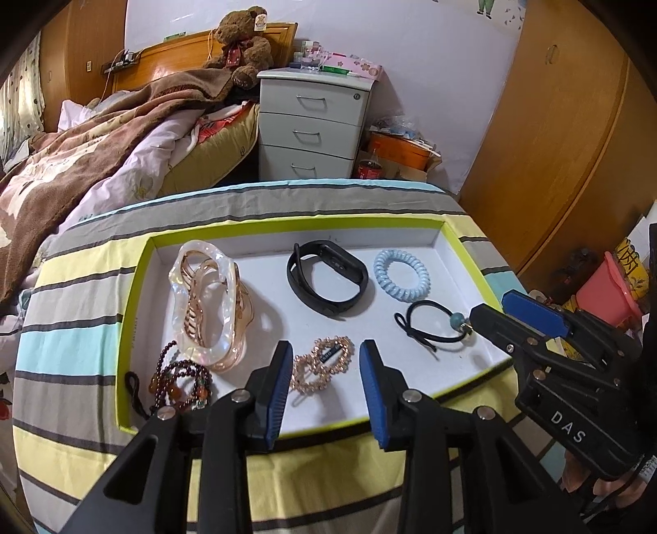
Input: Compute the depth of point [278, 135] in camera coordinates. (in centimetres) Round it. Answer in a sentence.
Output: The camera sees point [278, 135] at a depth of 83cm.
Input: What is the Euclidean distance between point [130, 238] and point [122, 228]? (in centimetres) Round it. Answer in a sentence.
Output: The segment joining point [130, 238] and point [122, 228] has a length of 3cm.
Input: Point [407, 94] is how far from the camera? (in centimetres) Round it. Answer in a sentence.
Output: Measured from the camera, point [407, 94] is 94cm away.
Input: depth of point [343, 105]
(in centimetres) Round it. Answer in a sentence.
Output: The distance from the camera to point [343, 105] is 70cm.
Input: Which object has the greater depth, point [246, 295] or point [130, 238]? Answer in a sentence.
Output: Ranking point [246, 295] and point [130, 238] by depth, the farther comes out as point [130, 238].
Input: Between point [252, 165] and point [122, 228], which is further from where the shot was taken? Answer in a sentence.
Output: In this photo, of point [122, 228] and point [252, 165], the more distant one is point [252, 165].
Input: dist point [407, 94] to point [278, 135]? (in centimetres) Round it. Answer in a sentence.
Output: The distance from point [407, 94] to point [278, 135] is 70cm.
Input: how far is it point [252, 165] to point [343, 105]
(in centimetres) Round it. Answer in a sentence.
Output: distance from point [252, 165] to point [343, 105] is roughly 48cm
